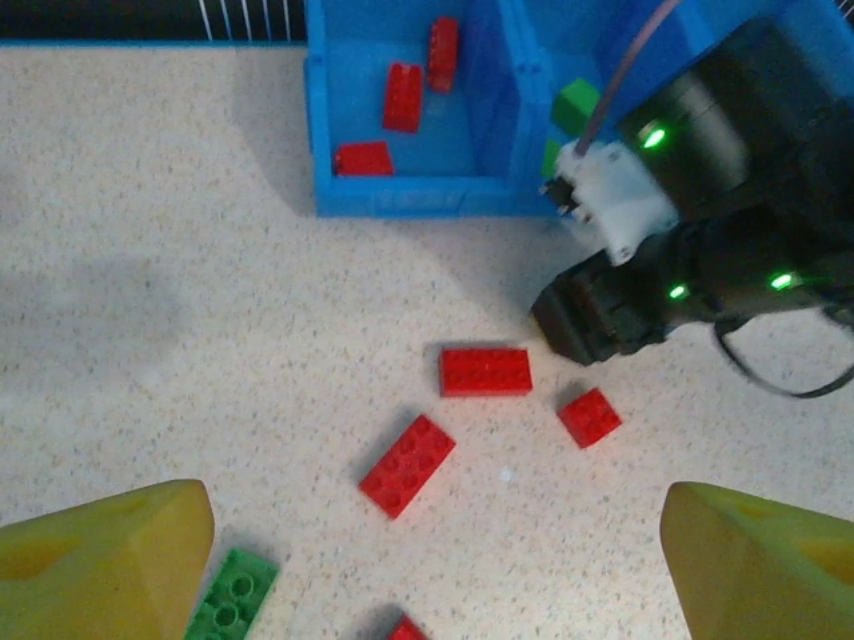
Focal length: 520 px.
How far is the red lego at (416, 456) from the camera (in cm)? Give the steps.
Physical span ≈ 6.1 cm
Edge pixels: (377, 502), (440, 429)
Apparent span = √((440 − 377)² + (502 − 429)²) = 96 px
Distance = focal length × physical span ÷ apparent span = 520 × 6.1 ÷ 96 = 33.0 cm
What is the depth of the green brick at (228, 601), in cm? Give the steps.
Physical span ≈ 3.0 cm
Edge pixels: (208, 591), (256, 615)
Apparent span = √((256 − 208)² + (615 − 591)²) = 54 px
Distance = focal length × physical span ÷ apparent span = 520 × 3.0 ÷ 54 = 28.9 cm
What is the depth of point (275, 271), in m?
0.396
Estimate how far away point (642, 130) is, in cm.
22.7
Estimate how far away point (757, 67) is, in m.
0.197
